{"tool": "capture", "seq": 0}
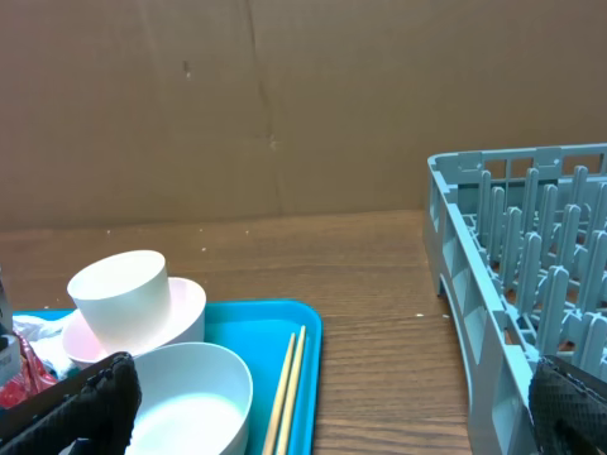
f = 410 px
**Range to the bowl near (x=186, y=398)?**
32.3cm

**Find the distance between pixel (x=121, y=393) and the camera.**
9.2cm

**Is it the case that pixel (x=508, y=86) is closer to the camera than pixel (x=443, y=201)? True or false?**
false

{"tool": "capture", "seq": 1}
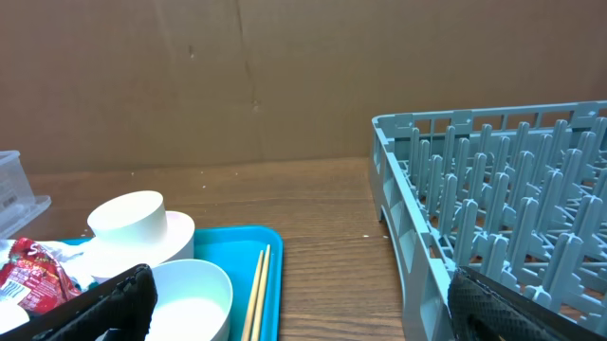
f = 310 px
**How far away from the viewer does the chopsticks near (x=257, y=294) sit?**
32.1cm

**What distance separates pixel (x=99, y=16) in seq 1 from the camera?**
54.8cm

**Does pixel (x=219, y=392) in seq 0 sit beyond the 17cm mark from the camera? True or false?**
true

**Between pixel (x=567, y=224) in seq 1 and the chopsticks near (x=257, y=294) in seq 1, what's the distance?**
36.9cm

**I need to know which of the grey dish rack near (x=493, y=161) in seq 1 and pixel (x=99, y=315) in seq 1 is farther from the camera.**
the grey dish rack near (x=493, y=161) in seq 1

